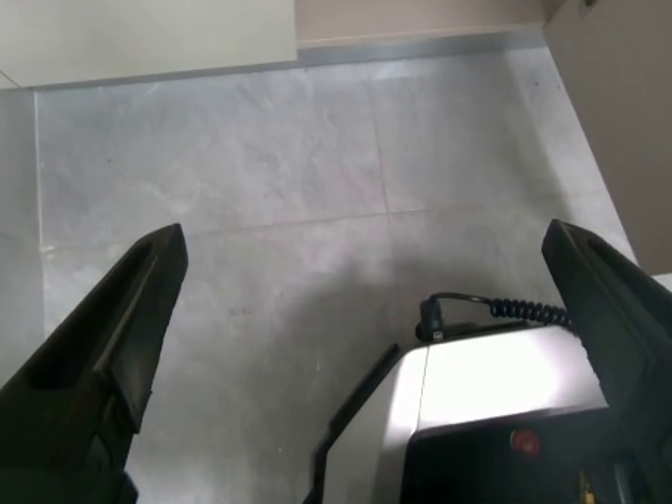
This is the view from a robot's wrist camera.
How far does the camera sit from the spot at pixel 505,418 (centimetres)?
51.1 cm.
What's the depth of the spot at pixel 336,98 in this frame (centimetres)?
It's 82.2 cm away.
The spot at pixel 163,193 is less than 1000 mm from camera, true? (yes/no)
yes
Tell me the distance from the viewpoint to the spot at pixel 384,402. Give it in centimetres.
Maybe 50.7 cm.
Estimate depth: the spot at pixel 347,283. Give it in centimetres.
Around 78.9 cm.
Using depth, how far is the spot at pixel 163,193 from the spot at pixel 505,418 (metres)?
Approximately 0.606 m.
